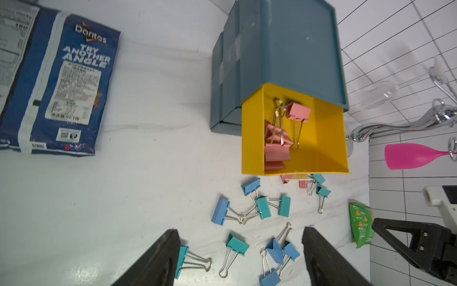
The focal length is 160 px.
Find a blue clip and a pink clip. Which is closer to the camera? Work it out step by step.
Blue clip: pixel (251, 185), depth: about 41.2 cm
Pink clip: pixel (299, 112), depth: about 30.2 cm
Depths: 30.2 < 41.2
Answer: pink clip
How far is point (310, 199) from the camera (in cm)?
52.3
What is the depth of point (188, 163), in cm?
35.6
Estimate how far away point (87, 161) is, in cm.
27.5
